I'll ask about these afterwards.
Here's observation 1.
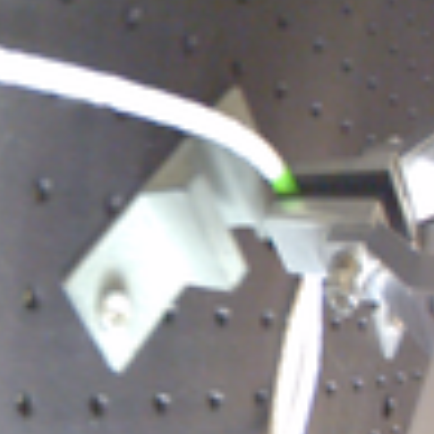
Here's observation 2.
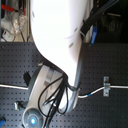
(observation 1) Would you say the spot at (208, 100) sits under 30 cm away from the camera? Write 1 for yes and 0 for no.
1
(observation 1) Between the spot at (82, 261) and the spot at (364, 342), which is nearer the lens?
the spot at (82, 261)
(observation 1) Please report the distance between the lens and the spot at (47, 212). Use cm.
14.2 cm.
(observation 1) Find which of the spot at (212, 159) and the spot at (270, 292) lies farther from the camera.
The more distant is the spot at (270, 292).
